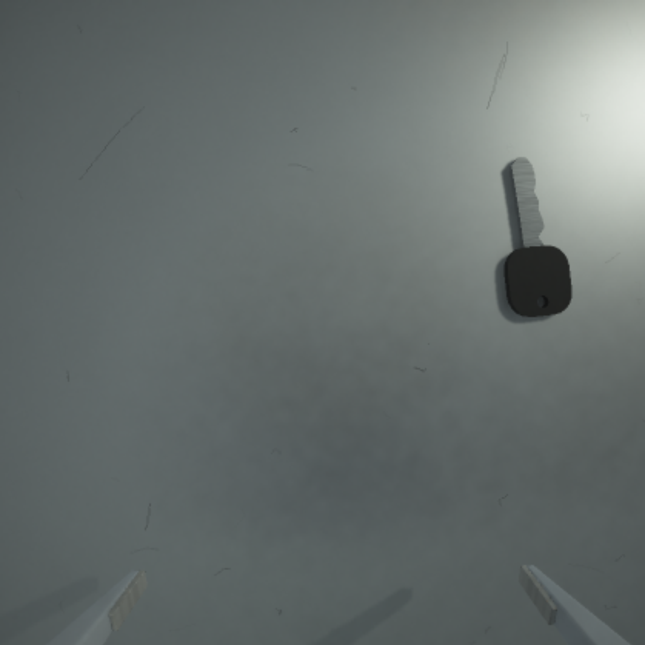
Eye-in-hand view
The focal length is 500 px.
Q1. How far forward along the approach axis does the key sit relative to the gripper's fingertips? Measure in cm. Tell me briefly.
A1. Something like 2.4 cm.

Q2. How far am I from the point at 100,196, measured at the fingertips? Measure in cm. Tell me briefly.
A2. Approximately 14.0 cm.

Q3. how much up/down does the arm need to go, in the gripper's own frame, to face the key straight on
Measure in cm. Tell me briefly.
A3. Just 9.3 cm up.

Q4. Where is the key left-right relative to the gripper fingers, and how far? Measure in cm. Tell me briefly.
A4. Roughly 6.4 cm to the right.

Q5. Work out how much the end effector should move sideways and vertically to point at the point at 14,344. Measure in cm. Reply in plain English.
A5. 11.1 cm to the left and 6.7 cm up in the gripper's own frame.

Q6. Are the gripper fingertips closer than 30 cm to the point at 419,119?
A6. yes

Q7. Along the approach axis only, how far from the fingertips to the point at 14,344? Measure in cm. Tell me briefly.
A7. 2.6 cm.

